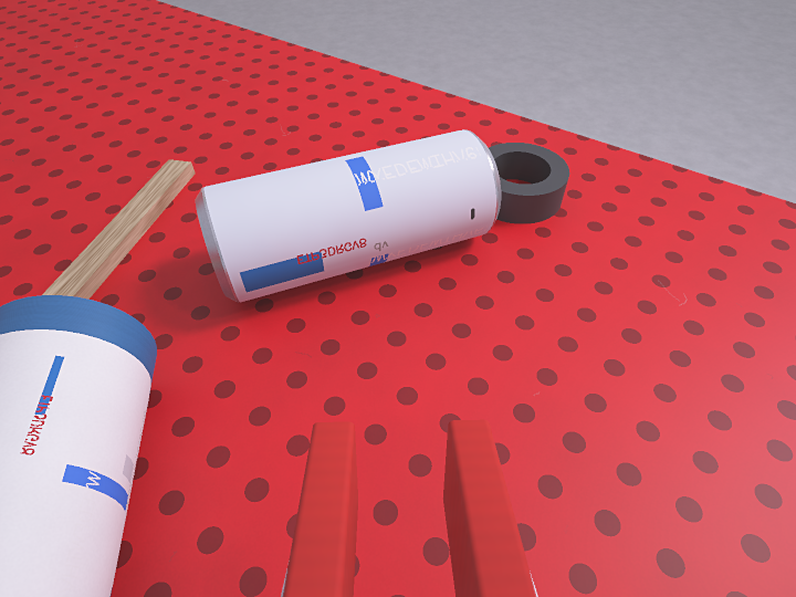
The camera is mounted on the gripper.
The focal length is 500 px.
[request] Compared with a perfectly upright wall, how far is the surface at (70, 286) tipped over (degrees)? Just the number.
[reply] 90
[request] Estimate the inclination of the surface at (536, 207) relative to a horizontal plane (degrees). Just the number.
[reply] 90
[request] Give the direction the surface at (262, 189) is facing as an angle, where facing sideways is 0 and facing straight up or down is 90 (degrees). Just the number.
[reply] 84
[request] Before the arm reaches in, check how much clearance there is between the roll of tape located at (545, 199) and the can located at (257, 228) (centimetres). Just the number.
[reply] 0.8
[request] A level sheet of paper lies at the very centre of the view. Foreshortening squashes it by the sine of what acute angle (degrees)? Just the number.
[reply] 48
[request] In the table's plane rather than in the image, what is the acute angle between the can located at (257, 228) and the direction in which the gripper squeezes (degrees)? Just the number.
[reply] 20
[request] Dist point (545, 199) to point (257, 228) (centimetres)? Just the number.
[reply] 15.0
